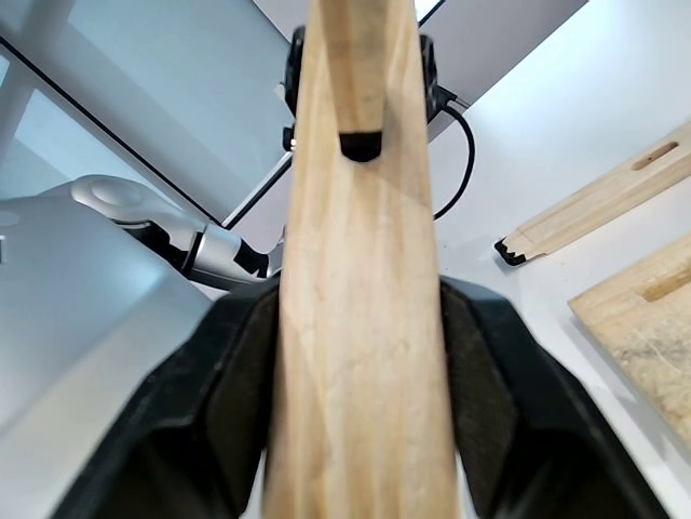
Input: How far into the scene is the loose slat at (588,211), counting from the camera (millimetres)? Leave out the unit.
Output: 259
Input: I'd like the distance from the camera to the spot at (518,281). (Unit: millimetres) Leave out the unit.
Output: 292
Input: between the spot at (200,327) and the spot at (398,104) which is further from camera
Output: spot at (398,104)
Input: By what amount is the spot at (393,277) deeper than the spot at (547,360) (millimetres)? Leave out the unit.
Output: 23
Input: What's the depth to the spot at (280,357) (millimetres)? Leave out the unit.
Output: 77
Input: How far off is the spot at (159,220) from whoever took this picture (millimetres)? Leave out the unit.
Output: 322
